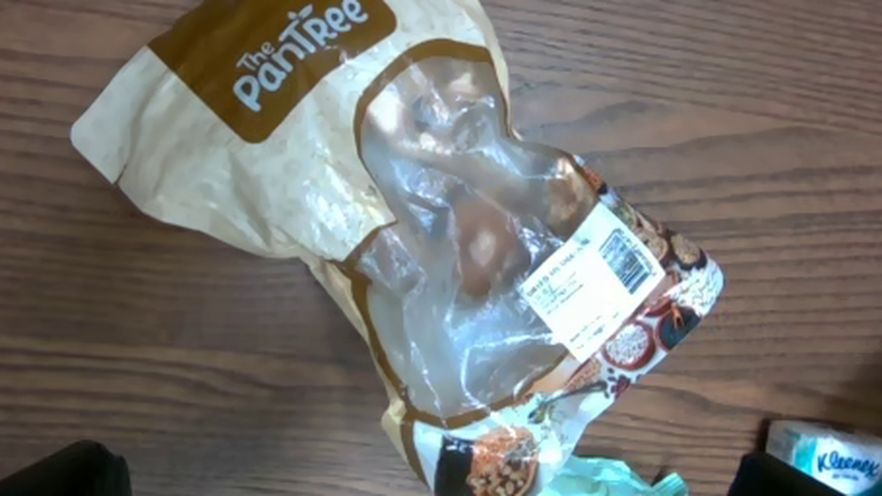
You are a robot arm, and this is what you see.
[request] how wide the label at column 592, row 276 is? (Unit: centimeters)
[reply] About 4.8 cm, judging by the image.
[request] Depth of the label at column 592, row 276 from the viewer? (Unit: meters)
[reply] Depth: 0.232 m.
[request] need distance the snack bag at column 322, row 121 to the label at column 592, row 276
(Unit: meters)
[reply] Just about 0.111 m.
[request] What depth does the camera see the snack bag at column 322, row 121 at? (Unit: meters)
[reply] The camera is 0.202 m from the snack bag at column 322, row 121.
